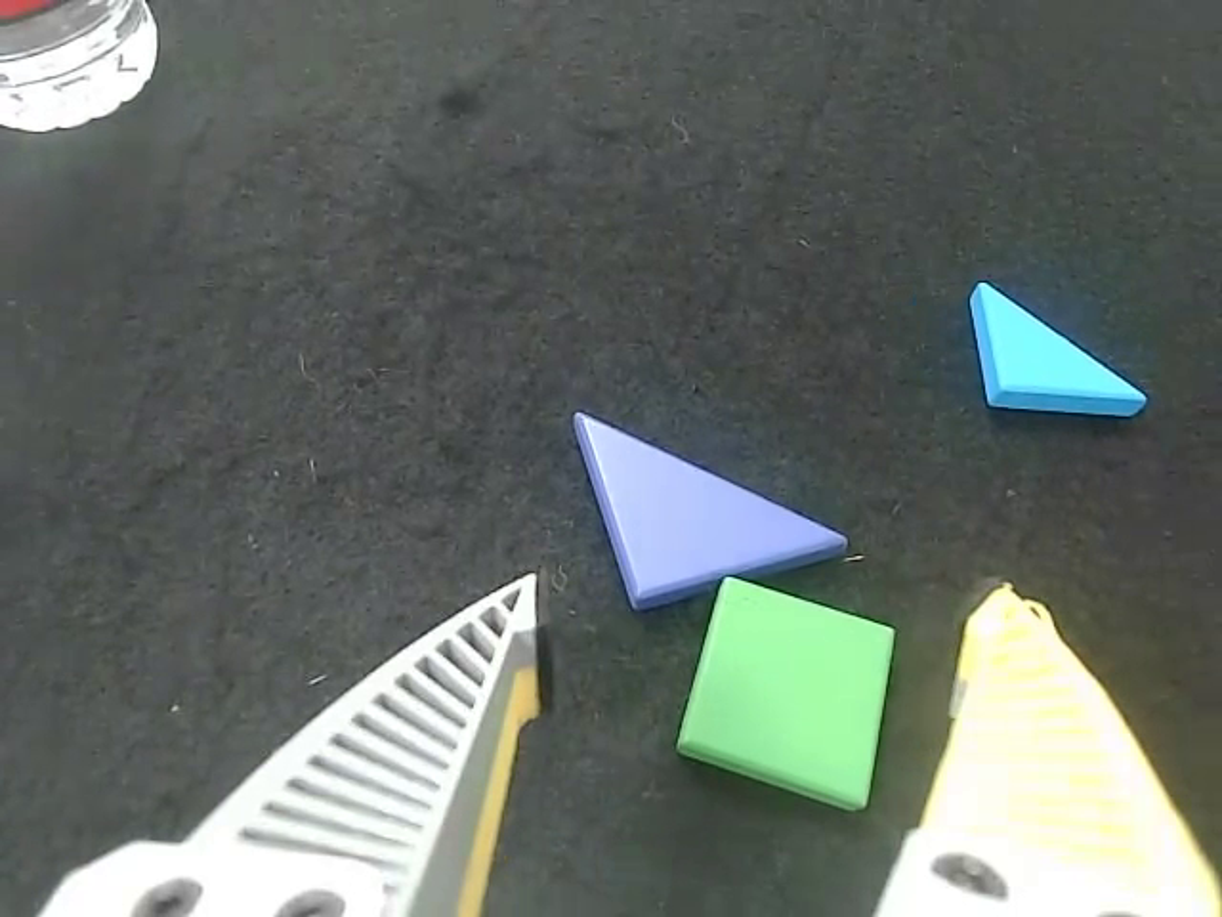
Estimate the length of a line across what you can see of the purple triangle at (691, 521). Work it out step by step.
Actual span ≈ 3.1 cm
Edge pixels: (652, 606), (713, 475)
Span in the image = √((713 − 652)² + (606 − 475)²) = 145 px
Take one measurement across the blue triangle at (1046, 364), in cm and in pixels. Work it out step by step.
Actual span ≈ 2.1 cm
Edge pixels: (1015, 409), (1065, 339)
Span in the image = √((1065 − 1015)² + (409 − 339)²) = 86 px
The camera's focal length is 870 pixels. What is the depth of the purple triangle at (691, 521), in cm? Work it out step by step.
Depth = focal length × actual span ÷ span in the image = 870 × 3.1 ÷ 145 = 18.6 cm
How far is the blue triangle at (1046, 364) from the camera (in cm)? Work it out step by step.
Depth = focal length × actual span ÷ span in the image = 870 × 2.1 ÷ 86 = 21.2 cm
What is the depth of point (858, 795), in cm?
15.5
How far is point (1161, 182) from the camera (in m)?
0.248
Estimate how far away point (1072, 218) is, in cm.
23.9
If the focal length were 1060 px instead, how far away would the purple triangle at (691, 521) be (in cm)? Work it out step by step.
Depth = focal length × actual span ÷ span in the image = 1060 × 3.1 ÷ 145 = 22.7 cm
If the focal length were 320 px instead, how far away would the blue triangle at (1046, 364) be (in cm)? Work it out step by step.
Depth = focal length × actual span ÷ span in the image = 320 × 2.1 ÷ 86 = 7.8 cm
